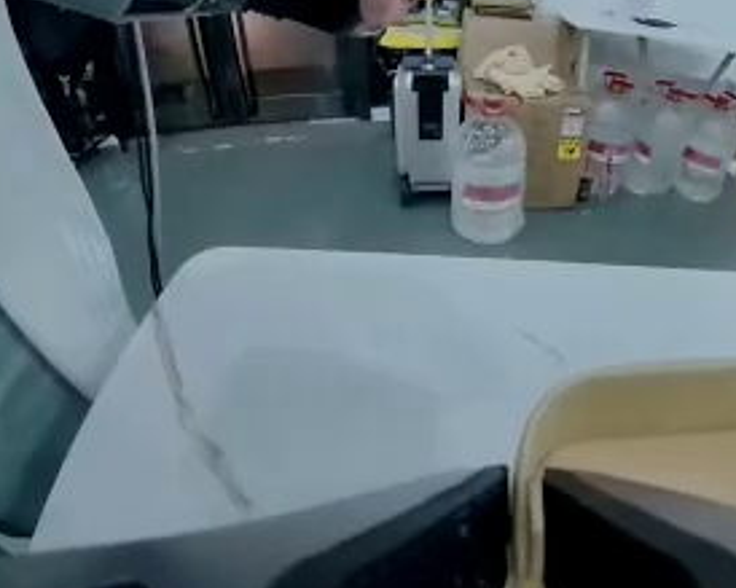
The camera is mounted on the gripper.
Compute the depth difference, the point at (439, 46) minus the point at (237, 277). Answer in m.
Around 1.35 metres.
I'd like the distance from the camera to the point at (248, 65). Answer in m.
Around 2.18 metres.
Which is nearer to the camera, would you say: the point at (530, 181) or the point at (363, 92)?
The point at (530, 181).
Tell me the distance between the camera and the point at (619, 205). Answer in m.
Around 1.50 metres.
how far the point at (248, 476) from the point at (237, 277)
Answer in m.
Around 0.13 metres.
